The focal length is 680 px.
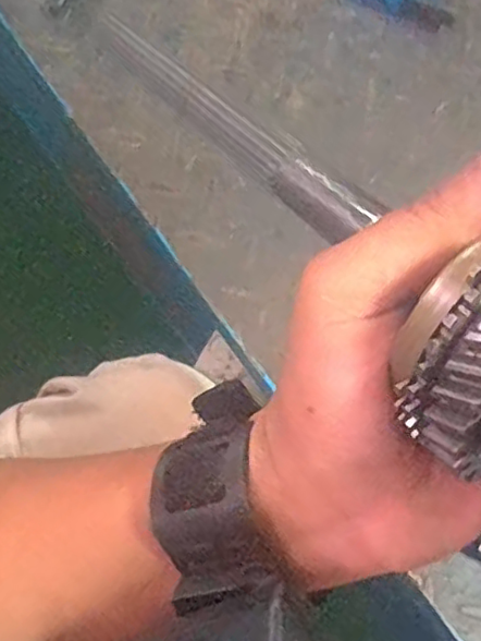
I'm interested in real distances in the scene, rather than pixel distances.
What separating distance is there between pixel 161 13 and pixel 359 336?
323mm

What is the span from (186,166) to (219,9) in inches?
4.22

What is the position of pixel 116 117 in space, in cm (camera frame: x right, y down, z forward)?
(-7.1, -11.7, 40.1)

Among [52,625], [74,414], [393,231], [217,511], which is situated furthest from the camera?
[74,414]

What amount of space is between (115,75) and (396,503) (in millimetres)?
316

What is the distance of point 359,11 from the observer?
41.4cm

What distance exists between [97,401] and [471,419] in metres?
0.211

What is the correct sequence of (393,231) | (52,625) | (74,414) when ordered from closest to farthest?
(393,231) → (52,625) → (74,414)

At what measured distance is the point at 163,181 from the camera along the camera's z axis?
0.395 m

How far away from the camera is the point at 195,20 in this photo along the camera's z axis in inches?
16.65

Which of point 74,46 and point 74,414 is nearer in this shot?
point 74,414

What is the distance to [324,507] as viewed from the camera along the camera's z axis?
19.2 cm

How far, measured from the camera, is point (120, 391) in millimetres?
329

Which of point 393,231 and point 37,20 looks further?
point 37,20

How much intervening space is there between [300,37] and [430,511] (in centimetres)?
32.2

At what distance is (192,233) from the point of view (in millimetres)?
387

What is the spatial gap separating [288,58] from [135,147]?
10.9 cm

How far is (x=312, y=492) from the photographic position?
19.1 cm

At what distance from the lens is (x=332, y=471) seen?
0.606 ft

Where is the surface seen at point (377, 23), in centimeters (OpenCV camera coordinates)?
(8.2, -17.8, 41.3)

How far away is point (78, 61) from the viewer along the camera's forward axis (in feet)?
1.367

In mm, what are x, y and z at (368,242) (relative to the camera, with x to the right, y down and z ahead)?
(34, -20, 179)

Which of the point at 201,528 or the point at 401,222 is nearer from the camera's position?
the point at 401,222
